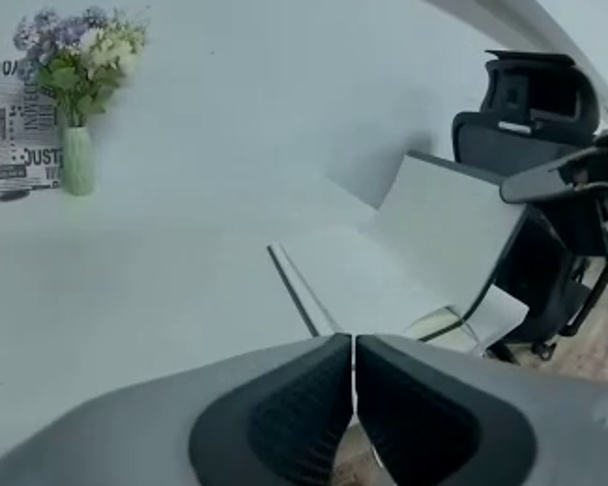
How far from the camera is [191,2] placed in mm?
462

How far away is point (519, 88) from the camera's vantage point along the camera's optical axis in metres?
0.50

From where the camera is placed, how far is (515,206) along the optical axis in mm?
221

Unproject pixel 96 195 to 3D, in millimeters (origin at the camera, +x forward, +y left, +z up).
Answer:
(505, 412, 80)

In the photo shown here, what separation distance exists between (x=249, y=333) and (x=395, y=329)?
130 millimetres

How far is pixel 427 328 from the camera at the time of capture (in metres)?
0.25

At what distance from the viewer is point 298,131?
0.69m

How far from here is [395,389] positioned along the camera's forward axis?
86 mm

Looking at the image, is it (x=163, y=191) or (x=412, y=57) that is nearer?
(x=163, y=191)

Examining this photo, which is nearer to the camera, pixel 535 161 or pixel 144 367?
pixel 144 367

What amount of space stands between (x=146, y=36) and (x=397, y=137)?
72.2cm

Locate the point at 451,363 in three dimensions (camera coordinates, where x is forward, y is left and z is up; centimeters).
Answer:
(8.0, -4.5, -4.0)

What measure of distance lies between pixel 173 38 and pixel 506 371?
713 millimetres

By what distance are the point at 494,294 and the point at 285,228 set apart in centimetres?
31.5

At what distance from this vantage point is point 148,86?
0.52 metres

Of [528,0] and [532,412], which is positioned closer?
[532,412]

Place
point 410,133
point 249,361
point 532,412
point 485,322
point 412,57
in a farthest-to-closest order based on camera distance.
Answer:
point 410,133
point 412,57
point 485,322
point 249,361
point 532,412

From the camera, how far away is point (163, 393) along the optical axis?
74mm

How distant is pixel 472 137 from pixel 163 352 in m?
0.88

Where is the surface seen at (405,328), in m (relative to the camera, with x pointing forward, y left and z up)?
(0.248, -0.090, -0.081)

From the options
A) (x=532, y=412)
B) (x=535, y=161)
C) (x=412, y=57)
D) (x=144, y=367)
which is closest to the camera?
(x=532, y=412)

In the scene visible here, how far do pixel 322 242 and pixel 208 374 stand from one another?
1.016 feet

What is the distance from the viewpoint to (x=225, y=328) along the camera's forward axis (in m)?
0.26
